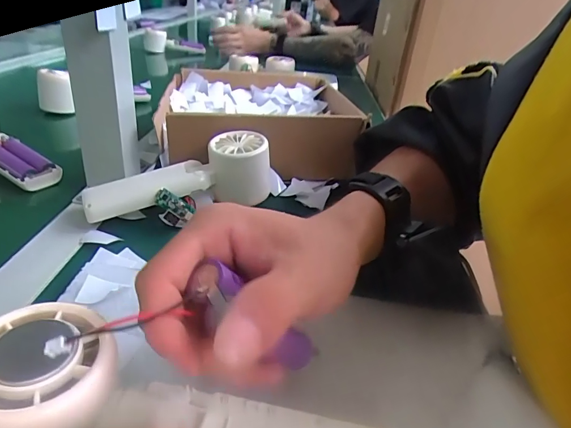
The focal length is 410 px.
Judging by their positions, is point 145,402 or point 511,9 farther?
point 511,9

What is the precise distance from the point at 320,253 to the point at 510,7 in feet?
2.401

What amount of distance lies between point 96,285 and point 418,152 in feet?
0.844

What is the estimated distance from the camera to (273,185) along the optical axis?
1.397ft

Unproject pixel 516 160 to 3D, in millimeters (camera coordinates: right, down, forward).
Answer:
(131, -30, 240)

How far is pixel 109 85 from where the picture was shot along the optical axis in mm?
337

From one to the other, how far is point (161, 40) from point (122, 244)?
92.4cm

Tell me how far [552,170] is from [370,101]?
2.453ft

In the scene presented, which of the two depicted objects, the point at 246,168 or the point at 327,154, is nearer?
the point at 246,168

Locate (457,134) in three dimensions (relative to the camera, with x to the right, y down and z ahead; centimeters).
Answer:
(13.0, -6.0, 31.8)

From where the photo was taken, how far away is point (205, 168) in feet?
1.185

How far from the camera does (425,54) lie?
67.4cm

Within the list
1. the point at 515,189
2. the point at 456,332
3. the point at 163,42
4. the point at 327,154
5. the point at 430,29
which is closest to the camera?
the point at 515,189

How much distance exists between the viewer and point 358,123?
42.0cm

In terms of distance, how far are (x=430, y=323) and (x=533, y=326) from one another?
0.197 ft

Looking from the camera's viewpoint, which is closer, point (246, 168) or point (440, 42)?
point (246, 168)

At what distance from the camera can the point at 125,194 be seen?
33.6 cm

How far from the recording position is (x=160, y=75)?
113.9cm

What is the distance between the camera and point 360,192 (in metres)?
0.257

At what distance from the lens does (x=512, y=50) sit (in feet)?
2.412

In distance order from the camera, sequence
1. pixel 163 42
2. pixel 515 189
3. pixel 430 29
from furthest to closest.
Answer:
pixel 163 42
pixel 430 29
pixel 515 189

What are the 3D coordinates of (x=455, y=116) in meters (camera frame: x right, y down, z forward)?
(0.131, -0.076, 0.326)

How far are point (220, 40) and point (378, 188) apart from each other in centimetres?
97.8
